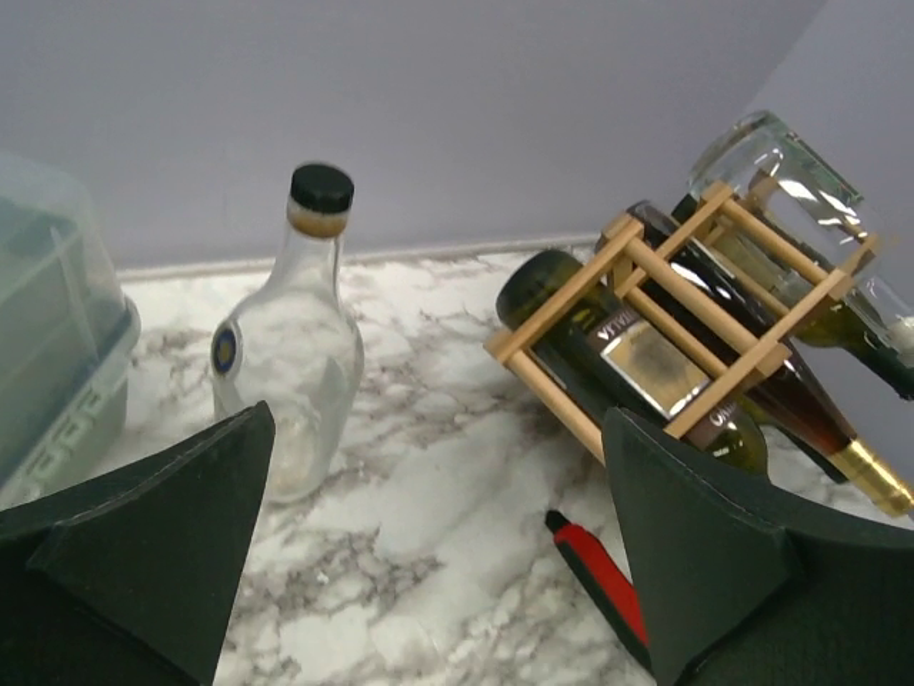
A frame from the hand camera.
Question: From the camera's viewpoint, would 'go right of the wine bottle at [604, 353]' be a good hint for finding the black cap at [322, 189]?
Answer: No.

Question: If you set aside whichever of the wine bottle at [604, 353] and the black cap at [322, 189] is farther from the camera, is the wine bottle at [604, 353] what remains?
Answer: No.

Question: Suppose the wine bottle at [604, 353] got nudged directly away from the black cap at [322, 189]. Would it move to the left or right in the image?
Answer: Right.

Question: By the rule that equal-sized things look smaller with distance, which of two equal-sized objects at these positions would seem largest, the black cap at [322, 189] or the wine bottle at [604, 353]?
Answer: The black cap.

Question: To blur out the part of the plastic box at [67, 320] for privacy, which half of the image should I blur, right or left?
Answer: Left.

